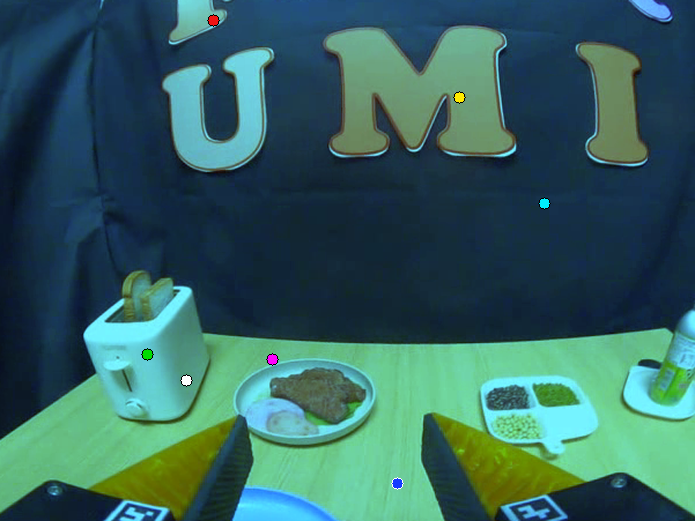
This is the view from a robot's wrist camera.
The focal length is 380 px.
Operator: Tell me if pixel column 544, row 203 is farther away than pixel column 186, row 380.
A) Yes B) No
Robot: A)
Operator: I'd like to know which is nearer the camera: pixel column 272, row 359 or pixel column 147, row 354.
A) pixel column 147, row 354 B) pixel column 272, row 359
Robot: A)
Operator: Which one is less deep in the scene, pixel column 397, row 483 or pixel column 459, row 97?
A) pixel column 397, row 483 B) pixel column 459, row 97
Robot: A)
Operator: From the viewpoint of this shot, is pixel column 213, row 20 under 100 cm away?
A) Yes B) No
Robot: A)
